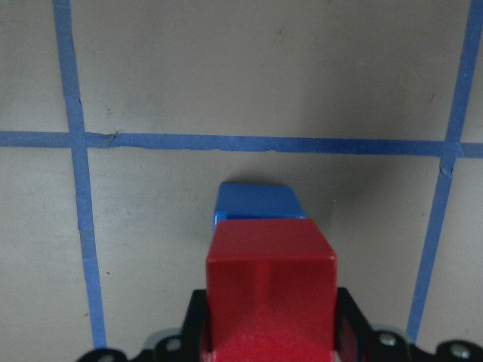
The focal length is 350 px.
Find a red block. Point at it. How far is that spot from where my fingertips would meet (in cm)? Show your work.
Where the fingertips would meet: pixel (268, 307), depth ≈ 16.0 cm
Red block: pixel (272, 267), depth ≈ 13.8 cm
Forward = object depth - fingertip depth = 13.8 - 16.0 = -2.2 cm
Right of the fingertips ≈ 0.0 cm
Down from the fingertips ≈ -2.4 cm
Total distance = sqrt(forward^2 + right^2 + down^2) = sqrt((-2.2)^2 + 0.0^2 + (-2.4)^2) = 3.3 cm
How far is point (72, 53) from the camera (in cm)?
20.5
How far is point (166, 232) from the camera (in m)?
0.240
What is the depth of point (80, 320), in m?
0.261
